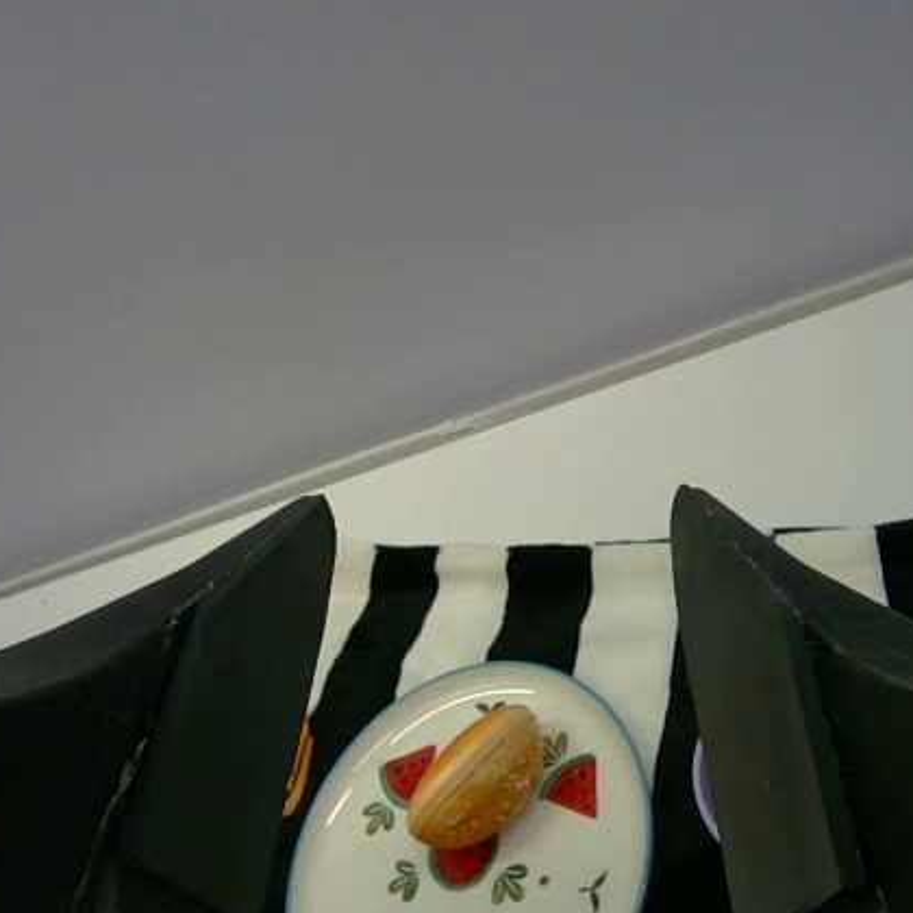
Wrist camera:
In the pointing direction, the distance still to close between the jaws and the white plate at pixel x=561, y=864 is 15 millimetres.
The separation between the fingertips and the bread measures 327 millimetres.
The lateral shift required before the jaws line up with the white plate is 21 millimetres right.
